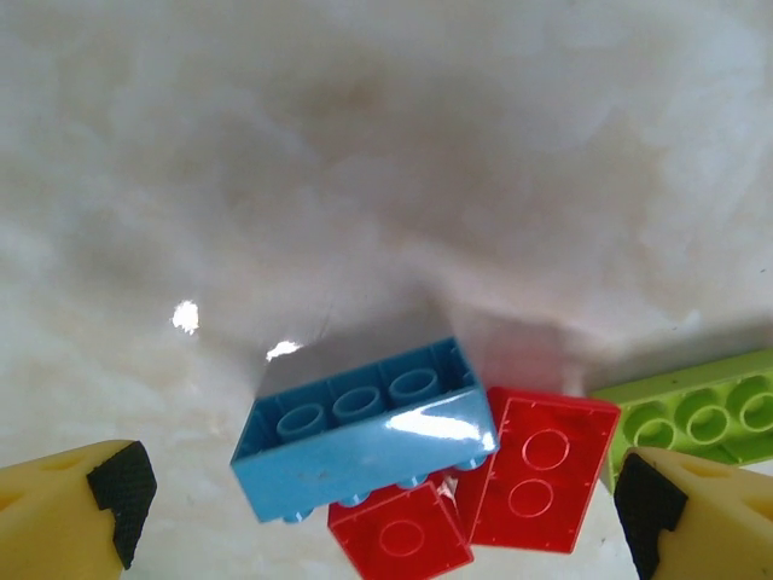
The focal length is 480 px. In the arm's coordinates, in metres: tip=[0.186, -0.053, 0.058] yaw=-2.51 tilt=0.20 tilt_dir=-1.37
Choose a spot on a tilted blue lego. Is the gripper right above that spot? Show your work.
Tilted blue lego: pixel (362, 429)
Going straight down, the gripper lands at: (374, 412)
Offset right in the image ~ -0.003 m
Offset up in the image ~ -0.003 m
Image right, in the arm's axes = (cos(yaw), sin(yaw)) = (cos(-2.51), sin(-2.51)) = (-0.807, -0.590)
Image up, in the arm's axes = (-sin(yaw), cos(yaw)) = (0.590, -0.807)
Move = offset right * image right + offset up * image up = -0.003 * (-0.807, -0.590) + (-0.003) * (0.590, -0.807) = (0.001, 0.004) m
Goal = tip + move = (0.186, -0.053) + (0.001, 0.004) = (0.187, -0.049) m
Length of the move = sqrt(0.001**2 + 0.004**2) = 0.004 m
Lined up (within 0.02 m)? 0.004 < 0.02, so yes
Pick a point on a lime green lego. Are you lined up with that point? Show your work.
Lime green lego: pixel (702, 417)
Going straight down, the gripper lands at: (374, 412)
Offset right in the image ~ 0.101 m
Offset up in the image ~ -0.016 m
Image right, in the arm's axes = (cos(yaw), sin(yaw)) = (cos(-2.51), sin(-2.51)) = (-0.807, -0.590)
Image up, in the arm's axes = (-sin(yaw), cos(yaw)) = (0.590, -0.807)
Move = offset right * image right + offset up * image up = 0.101 * (-0.807, -0.590) + (-0.016) * (0.590, -0.807) = (-0.091, -0.047) m
Goal = tip + move = (0.186, -0.053) + (-0.091, -0.047) = (0.095, -0.100) m
Length of the move = sqrt((-0.091)**2 + (-0.047)**2) = 0.102 m
Lined up (within 0.02 m)? 0.102 >= 0.02, so no
